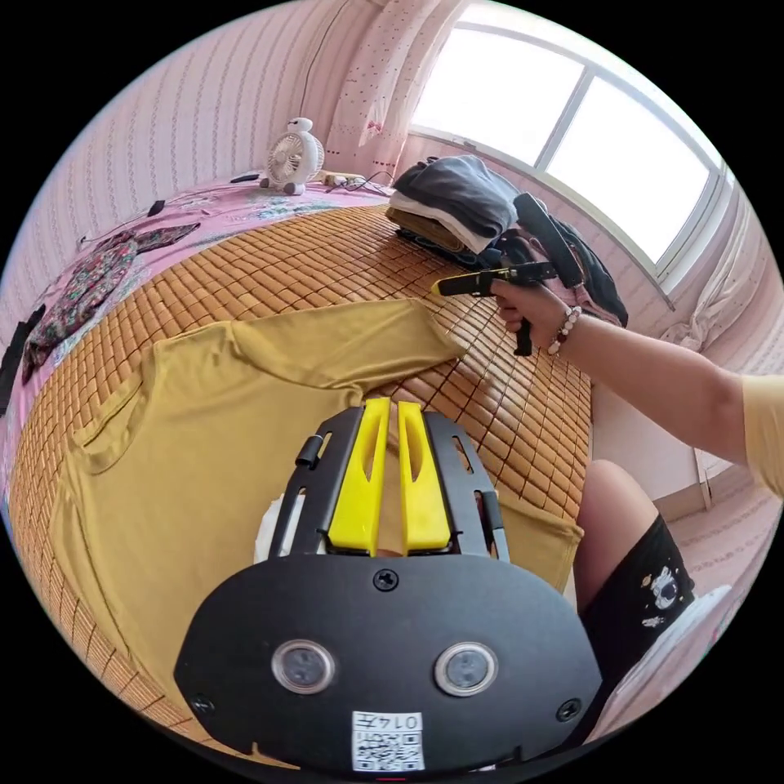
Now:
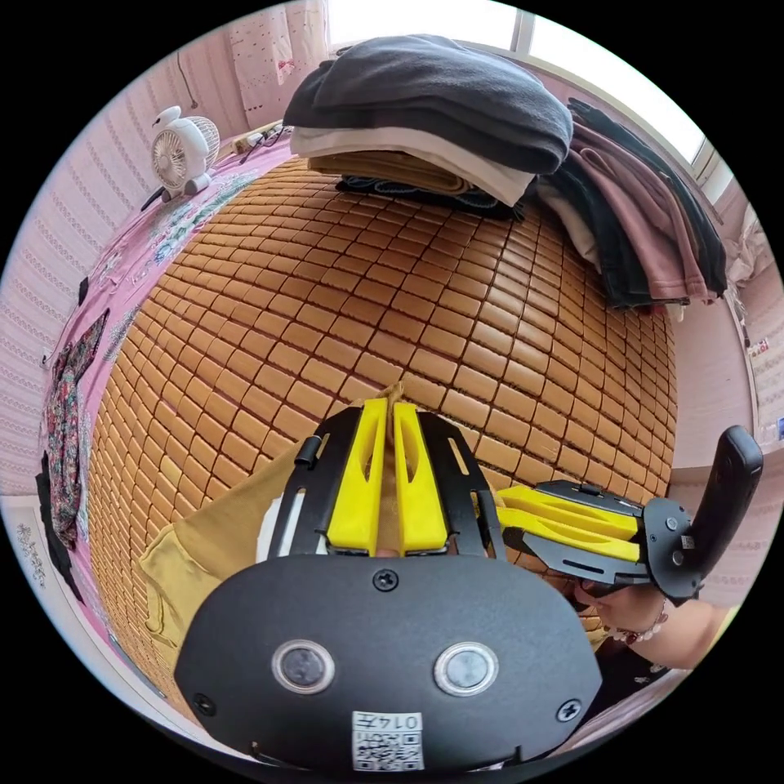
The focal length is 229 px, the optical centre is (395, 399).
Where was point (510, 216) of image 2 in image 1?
[479, 268]
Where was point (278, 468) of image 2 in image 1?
[347, 312]
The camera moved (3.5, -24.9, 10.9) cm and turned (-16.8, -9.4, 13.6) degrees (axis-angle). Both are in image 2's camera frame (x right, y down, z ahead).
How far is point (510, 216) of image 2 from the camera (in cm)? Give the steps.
In image 1: (479, 268)
Lens distortion: too large to triangulate
Estimated depth ~ 23.7 cm
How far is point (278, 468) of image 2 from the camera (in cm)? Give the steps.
In image 1: (347, 312)
Lens distortion: too large to triangulate
Estimated depth ~ 16.3 cm
